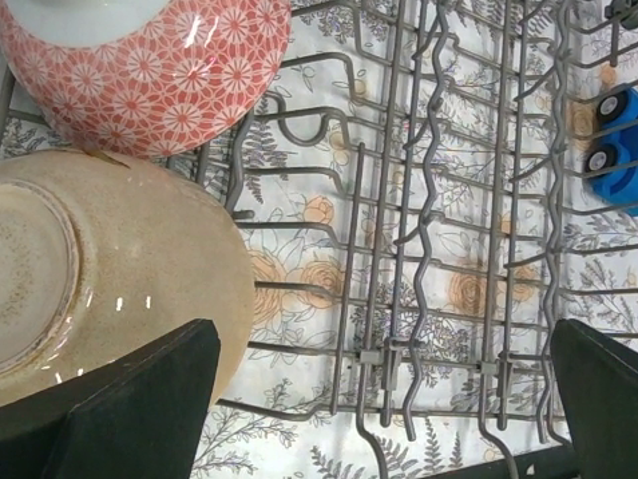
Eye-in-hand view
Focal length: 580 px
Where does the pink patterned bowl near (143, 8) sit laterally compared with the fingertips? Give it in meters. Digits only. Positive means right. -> -0.082
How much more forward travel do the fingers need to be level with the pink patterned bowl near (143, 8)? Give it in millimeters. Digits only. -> 103
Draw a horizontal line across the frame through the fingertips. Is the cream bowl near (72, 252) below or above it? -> above
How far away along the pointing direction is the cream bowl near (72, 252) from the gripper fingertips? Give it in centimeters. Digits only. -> 2.3
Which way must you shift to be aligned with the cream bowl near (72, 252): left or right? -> left
